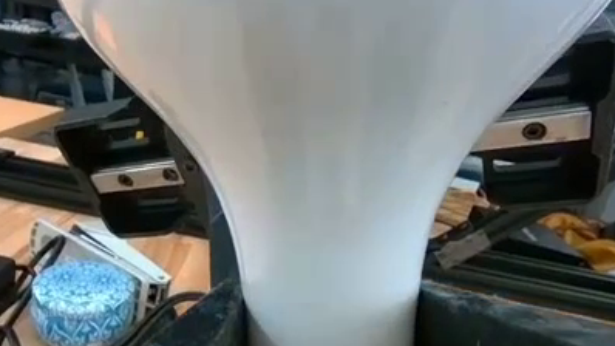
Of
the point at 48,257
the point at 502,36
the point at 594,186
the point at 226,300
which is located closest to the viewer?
the point at 502,36

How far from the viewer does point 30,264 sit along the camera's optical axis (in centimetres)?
33.4

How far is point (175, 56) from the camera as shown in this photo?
0.065 metres

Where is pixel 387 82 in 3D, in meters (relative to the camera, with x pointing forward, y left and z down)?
(0.064, -0.010, -0.011)

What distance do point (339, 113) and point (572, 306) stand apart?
0.508 meters

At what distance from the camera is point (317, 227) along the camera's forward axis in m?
0.079

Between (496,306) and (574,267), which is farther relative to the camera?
(574,267)

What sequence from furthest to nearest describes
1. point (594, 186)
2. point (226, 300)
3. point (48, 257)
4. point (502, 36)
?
1. point (48, 257)
2. point (594, 186)
3. point (226, 300)
4. point (502, 36)

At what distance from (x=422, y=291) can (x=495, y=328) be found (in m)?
0.022

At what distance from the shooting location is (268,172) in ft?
0.244

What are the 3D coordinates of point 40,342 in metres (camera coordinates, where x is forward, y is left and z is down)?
(0.289, 0.166, 0.105)

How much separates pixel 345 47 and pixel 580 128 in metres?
0.121

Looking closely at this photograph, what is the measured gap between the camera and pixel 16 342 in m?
0.258

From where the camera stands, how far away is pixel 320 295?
0.275 feet

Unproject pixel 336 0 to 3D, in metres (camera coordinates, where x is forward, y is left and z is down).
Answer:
(0.057, -0.003, -0.019)

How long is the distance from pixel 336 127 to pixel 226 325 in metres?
0.036

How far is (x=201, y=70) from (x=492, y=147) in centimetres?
12.7

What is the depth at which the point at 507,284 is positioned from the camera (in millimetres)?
485

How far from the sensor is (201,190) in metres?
0.173

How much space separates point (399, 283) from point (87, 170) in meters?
0.149

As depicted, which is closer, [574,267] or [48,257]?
[48,257]

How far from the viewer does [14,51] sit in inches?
67.15
